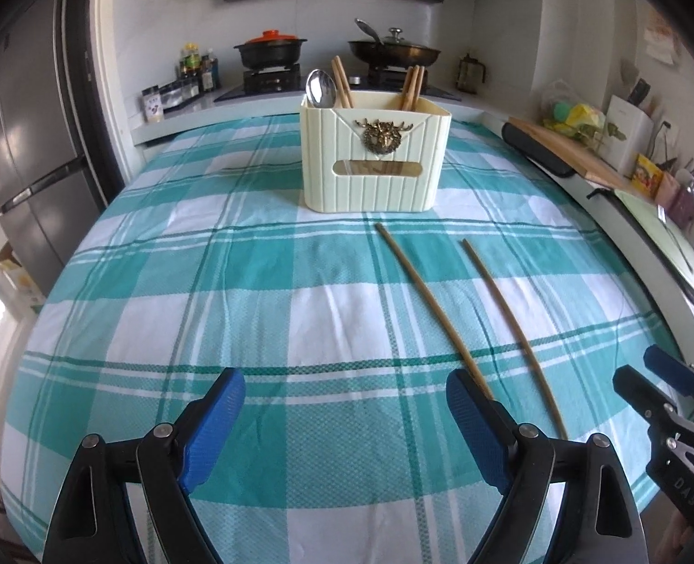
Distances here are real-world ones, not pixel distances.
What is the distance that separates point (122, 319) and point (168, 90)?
32.00 inches

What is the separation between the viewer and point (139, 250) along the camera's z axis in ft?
0.918

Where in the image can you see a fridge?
[18,141]

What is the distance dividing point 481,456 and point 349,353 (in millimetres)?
135

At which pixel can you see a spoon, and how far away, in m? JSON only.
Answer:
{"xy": [321, 88], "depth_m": 0.306}

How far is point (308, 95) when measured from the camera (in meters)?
0.302

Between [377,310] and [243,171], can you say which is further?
[243,171]

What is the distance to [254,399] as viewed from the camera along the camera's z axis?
17.4cm

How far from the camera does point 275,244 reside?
11.19 inches

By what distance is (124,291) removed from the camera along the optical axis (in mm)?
235

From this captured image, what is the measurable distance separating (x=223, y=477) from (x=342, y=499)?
0.074 m

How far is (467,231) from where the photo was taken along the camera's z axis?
312 mm

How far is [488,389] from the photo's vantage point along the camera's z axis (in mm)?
181

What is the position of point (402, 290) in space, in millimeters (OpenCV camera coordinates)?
(48, 7, 246)

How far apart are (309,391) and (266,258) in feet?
0.464

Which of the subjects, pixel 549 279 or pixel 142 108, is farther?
pixel 142 108

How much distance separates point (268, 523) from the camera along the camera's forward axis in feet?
0.381

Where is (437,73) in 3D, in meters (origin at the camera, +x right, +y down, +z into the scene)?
(0.415, -0.962, 1.002)

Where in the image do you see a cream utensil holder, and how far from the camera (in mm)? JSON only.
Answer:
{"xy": [374, 158], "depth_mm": 277}

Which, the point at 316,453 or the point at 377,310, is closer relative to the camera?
the point at 316,453
